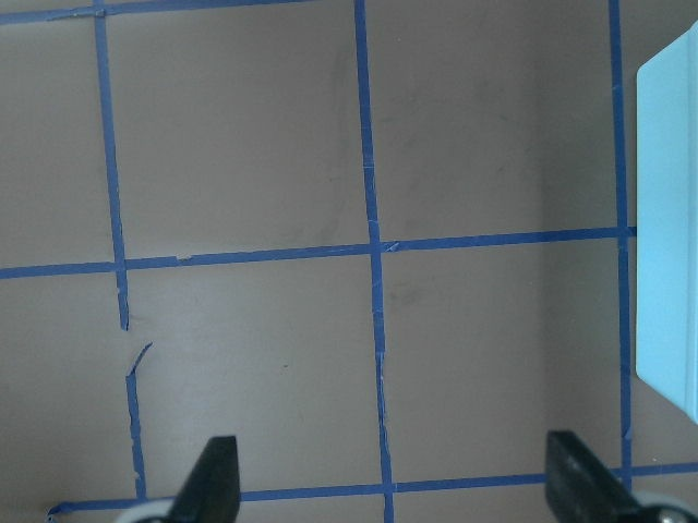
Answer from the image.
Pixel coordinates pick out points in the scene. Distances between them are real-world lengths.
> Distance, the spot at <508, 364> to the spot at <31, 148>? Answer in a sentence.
The real-world distance between the spot at <508, 364> and the spot at <31, 148> is approximately 504 millimeters.
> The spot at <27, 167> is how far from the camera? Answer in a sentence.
The estimated depth of the spot at <27, 167> from the camera is 479 millimeters.
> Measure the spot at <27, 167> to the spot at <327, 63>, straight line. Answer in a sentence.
Measured in 3D, the distance from the spot at <27, 167> to the spot at <327, 63> is 302 millimeters.
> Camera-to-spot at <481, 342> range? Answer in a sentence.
Relative to the camera, the spot at <481, 342> sits at a depth of 492 millimeters.
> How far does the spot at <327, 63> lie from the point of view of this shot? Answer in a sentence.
The image puts the spot at <327, 63> at a depth of 472 millimeters.
